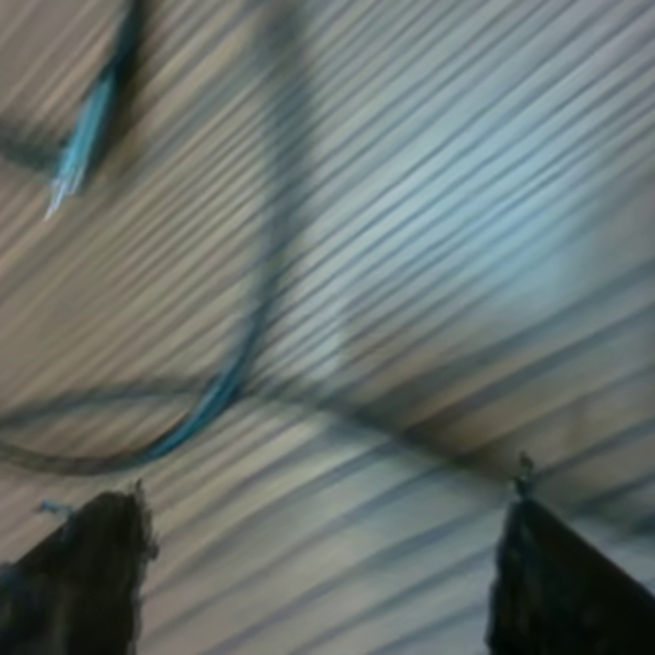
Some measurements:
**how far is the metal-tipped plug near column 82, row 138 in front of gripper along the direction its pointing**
Approx. 10.3cm

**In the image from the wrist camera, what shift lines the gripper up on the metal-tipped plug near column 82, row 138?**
Left: 6.6cm, then up: 3.5cm

